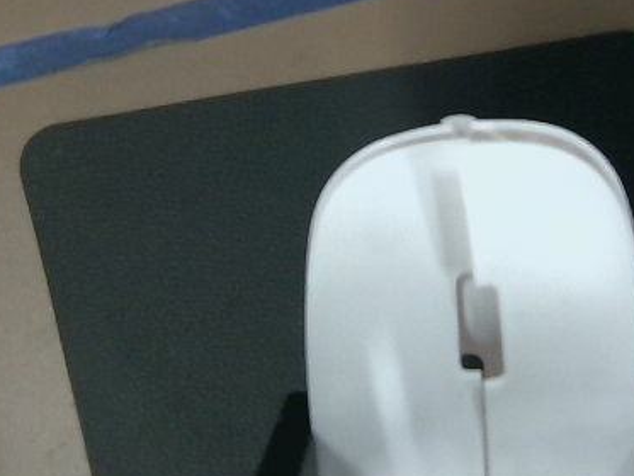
Do you know how far the fingertips are from the mouse?
Answer: roughly 3.7 centimeters
